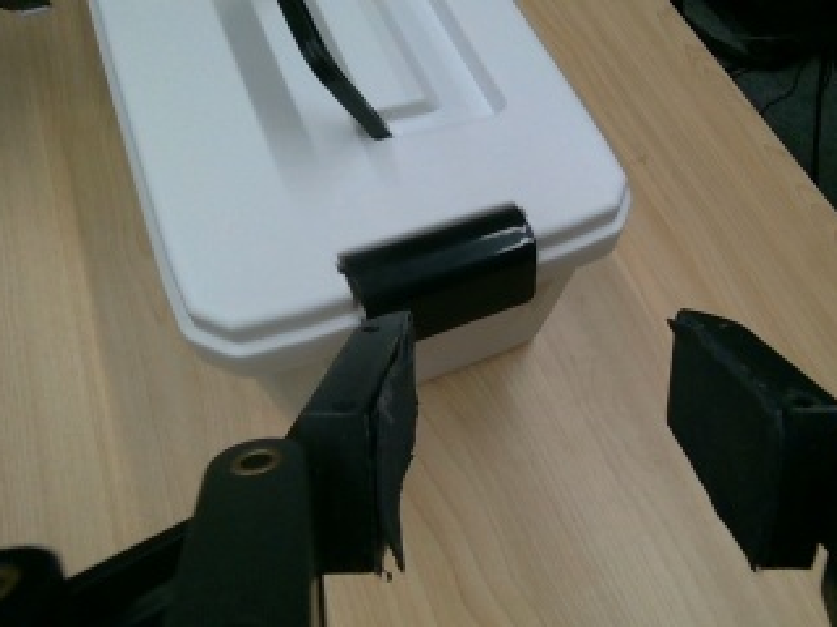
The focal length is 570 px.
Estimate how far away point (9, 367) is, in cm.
30.5
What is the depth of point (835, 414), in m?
0.07
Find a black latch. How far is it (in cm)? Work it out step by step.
Pixel: (453, 275)
Opposite edges: (361, 303), (535, 252)
Span in the image = sqrt((535 - 361)^2 + (303 - 252)^2) = 181 px
Real span: about 6.4 cm
Distance from the camera = focal length * real span / span in the image = 570 * 6.4 / 181 = 20.2 cm
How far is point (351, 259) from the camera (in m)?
0.19
